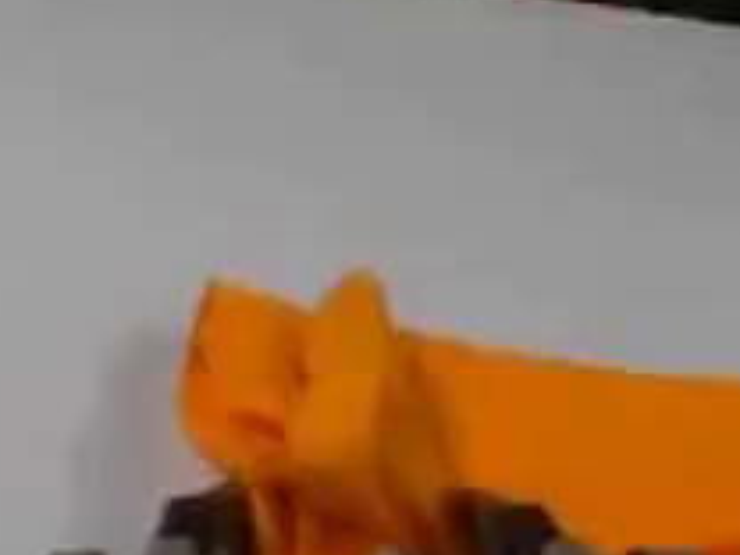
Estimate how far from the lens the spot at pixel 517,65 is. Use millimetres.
441 millimetres

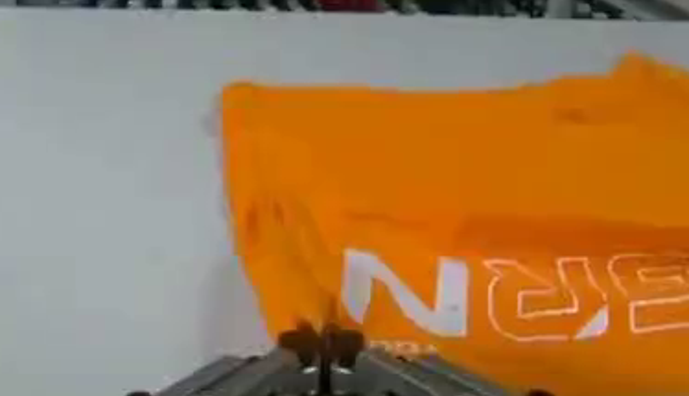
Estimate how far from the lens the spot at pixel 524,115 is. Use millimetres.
458 millimetres

